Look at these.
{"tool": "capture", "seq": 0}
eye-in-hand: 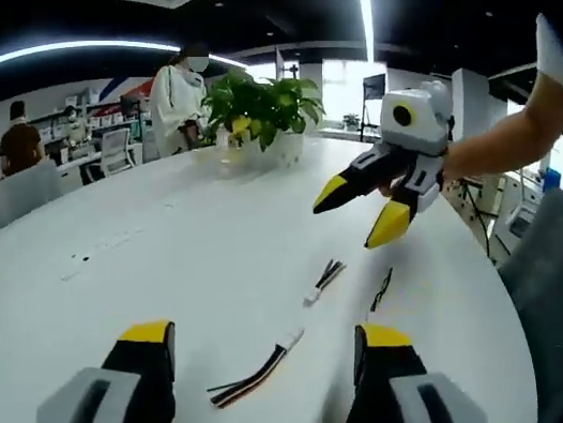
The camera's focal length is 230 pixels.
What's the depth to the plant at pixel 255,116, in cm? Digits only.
57.0

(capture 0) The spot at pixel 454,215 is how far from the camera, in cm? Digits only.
39.6

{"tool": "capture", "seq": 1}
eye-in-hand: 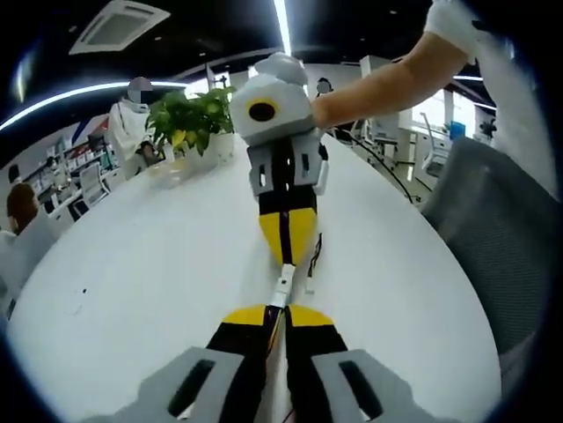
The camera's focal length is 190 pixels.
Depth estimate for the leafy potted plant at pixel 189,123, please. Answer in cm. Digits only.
47.4

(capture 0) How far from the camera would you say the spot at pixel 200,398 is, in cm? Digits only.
10.6

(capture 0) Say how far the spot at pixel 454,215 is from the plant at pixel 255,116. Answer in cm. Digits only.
55.4

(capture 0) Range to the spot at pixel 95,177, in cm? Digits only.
204.0

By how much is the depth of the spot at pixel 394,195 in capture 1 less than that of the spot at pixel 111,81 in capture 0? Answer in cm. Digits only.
335.9

